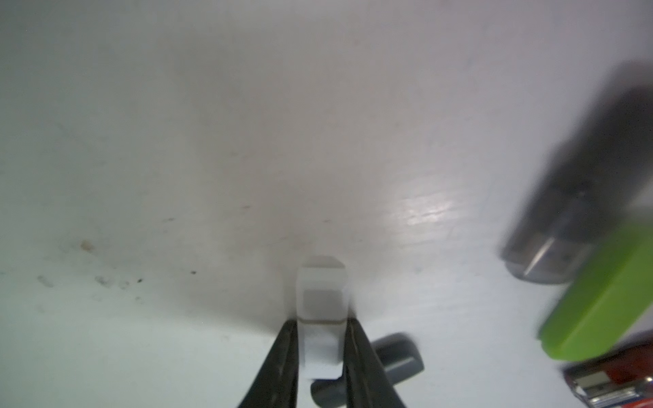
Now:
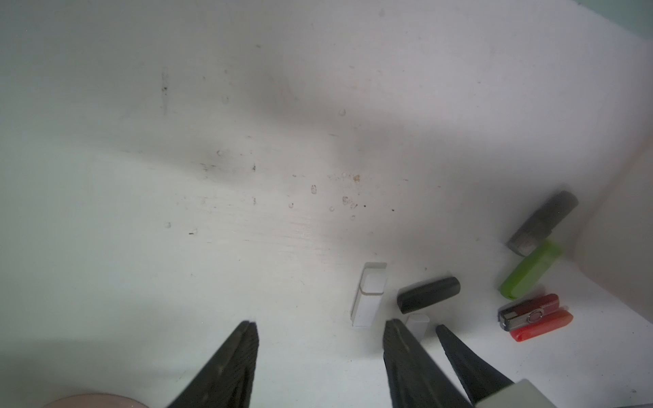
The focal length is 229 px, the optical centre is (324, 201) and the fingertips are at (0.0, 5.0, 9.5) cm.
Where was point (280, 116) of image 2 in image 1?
out of view
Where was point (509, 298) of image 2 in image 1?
[559, 358]
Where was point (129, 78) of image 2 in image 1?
out of view
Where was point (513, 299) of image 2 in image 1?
[573, 359]
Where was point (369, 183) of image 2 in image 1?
[113, 246]
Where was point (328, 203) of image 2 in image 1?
[84, 292]
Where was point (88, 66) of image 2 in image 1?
out of view
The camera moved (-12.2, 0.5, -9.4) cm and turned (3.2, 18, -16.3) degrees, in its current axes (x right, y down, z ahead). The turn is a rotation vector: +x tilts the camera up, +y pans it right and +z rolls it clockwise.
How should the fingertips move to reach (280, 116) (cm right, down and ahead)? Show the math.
Same point in image 1: out of view, so can't triangulate
Depth ≈ 12.2 cm
Right of the camera ≈ -2.3 cm
Down from the camera ≈ -4.2 cm
From the fingertips = (right, down, depth) - fingertips = (-2.3, -4.2, 12.2) - (0.0, 5.0, 9.5) = (-2.3, -9.2, 2.7) cm
Would closing now pinch that exact spot? no
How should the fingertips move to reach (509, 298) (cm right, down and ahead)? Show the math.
Same point in image 1: (559, 358)
Lens distortion: small
With the camera's turn undone = (559, 358) rotated by (-3.2, -18, 16.3) degrees = (409, 386)
Parallax in x = 409 - 509 = -100 px
Pixels from centre = 409 - 324 = 85 px
Depth = (focal length * move right - pixels from centre * move ahead) / parallax = (229 * (-12.2) - 85 * (-9.4)) / (-100) = (-2793.8 - (-799)) / (-100) = -1994.8 / (-100) = 19.9 cm
Right of the camera ≈ 16.2 cm
Down from the camera ≈ 7.9 cm
From the fingertips = (right, down, depth) - fingertips = (16.2, 7.9, 19.9) - (0.0, 5.0, 9.5) = (16.2, 2.9, 10.4) cm
Would closing now pinch that exact spot? no
